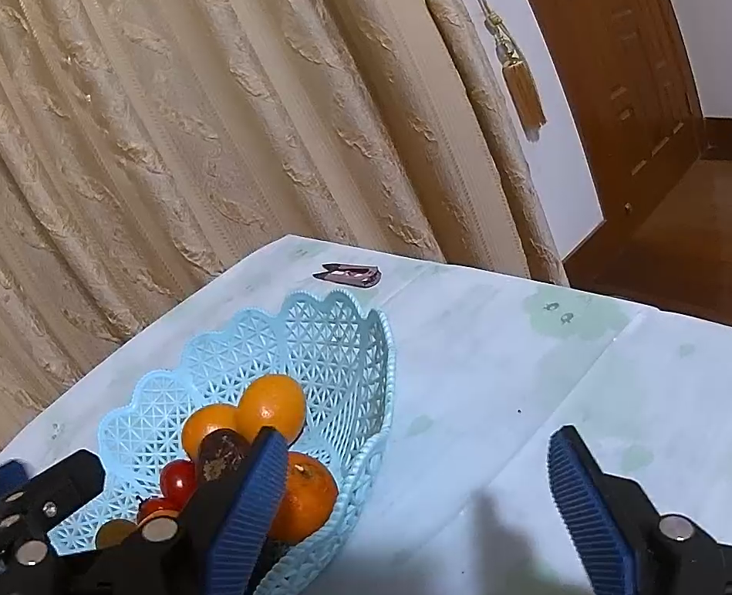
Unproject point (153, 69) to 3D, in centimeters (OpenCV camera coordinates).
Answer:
(-37.7, -39.6, 70.0)

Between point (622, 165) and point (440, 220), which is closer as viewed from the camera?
point (440, 220)

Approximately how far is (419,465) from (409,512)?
0.080ft

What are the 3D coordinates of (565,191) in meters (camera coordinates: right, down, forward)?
(0.588, -0.321, 1.305)

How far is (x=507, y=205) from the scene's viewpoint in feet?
3.200

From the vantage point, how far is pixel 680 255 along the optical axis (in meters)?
1.363

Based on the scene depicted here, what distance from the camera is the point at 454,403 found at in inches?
8.54

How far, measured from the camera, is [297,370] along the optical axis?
274 millimetres

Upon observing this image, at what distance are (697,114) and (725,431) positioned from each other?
7.687 ft

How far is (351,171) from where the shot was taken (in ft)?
2.859

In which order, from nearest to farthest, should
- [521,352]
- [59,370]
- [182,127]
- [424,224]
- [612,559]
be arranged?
[612,559] < [521,352] < [59,370] < [182,127] < [424,224]

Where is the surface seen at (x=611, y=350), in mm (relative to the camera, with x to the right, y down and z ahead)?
(111, 24, 194)

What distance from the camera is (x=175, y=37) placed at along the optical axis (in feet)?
2.288

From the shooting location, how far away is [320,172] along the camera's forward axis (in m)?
0.834

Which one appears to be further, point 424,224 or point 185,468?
point 424,224

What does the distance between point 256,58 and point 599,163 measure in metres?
1.158

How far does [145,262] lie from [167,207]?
0.148 meters

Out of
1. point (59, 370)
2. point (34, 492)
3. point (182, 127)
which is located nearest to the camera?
point (34, 492)

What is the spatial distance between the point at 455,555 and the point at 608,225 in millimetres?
1567

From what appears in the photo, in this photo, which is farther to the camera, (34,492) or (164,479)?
(164,479)

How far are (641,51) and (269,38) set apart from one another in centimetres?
149.2

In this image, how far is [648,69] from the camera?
4.826ft

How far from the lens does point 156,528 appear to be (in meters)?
0.074
